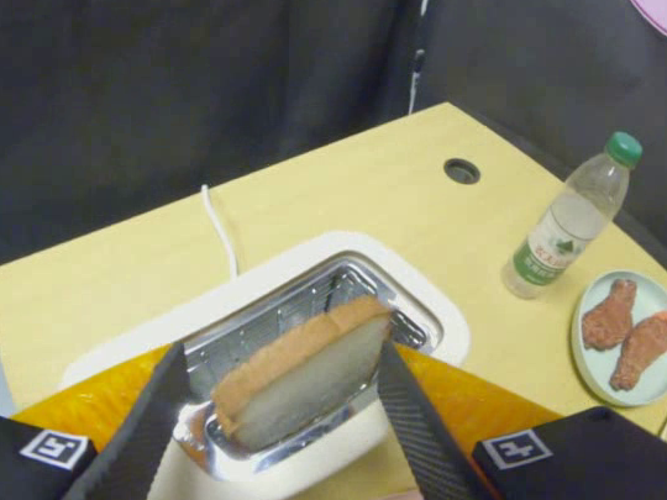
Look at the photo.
please estimate depth for the bread slice at (304, 373) Answer: 141 millimetres
distance from camera to the desk at (363, 188)? Answer: 499 millimetres
Tell me which of pixel (93, 441) and pixel (466, 256) sits nearer to the lens. Answer: pixel (93, 441)
How far does the camera sit from pixel (378, 490)? Answer: 279 millimetres
Can you see whether pixel (625, 303) or pixel (342, 119) is farther from the camera? Answer: pixel (342, 119)
